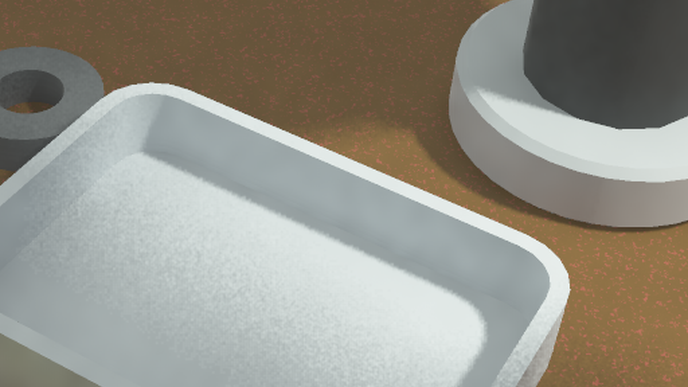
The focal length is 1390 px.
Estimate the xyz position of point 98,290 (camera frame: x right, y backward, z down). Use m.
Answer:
(-0.099, -0.561, 0.039)

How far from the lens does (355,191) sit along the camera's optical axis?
0.583 meters

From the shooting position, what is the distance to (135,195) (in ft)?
1.984

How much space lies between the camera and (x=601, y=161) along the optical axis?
600 millimetres

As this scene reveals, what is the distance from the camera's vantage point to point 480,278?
22.71 inches

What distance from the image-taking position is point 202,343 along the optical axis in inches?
21.50

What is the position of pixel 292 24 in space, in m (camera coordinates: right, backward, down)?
(-0.027, -0.714, -0.087)

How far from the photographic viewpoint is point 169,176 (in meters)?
0.616

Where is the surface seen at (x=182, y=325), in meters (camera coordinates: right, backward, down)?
(-0.064, -0.552, 0.053)

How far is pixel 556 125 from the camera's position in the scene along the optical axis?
61.6 centimetres

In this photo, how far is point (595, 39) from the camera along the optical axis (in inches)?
23.32

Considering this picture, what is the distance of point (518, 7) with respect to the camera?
68.2 centimetres
